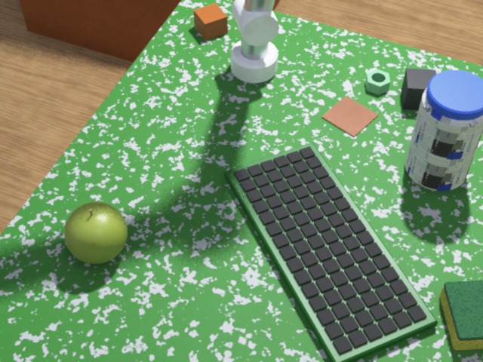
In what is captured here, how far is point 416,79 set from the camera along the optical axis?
105.5cm

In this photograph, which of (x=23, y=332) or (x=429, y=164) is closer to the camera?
(x=23, y=332)

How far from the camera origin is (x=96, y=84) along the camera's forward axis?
84.45 inches

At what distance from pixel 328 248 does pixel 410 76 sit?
0.306 metres

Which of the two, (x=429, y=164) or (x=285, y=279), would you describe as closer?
(x=285, y=279)

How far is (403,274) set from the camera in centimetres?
88.0

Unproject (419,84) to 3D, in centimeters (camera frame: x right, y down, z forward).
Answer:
(24.8, -13.5, 104.9)

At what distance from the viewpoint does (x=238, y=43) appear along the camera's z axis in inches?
43.81

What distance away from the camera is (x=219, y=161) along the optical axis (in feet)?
3.315

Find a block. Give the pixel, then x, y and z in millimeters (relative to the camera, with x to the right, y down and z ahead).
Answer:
(415, 87), at (241, -130, 1045)

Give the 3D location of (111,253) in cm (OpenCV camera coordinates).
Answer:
(-15.1, 8.3, 87.2)

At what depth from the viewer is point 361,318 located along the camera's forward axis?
0.839m

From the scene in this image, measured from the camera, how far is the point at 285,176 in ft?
3.186

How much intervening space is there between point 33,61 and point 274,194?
57.36 inches

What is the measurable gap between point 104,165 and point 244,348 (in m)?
0.327

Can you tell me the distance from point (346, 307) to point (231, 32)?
20.50 inches

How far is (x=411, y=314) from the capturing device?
843 mm

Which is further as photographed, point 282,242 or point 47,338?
point 282,242
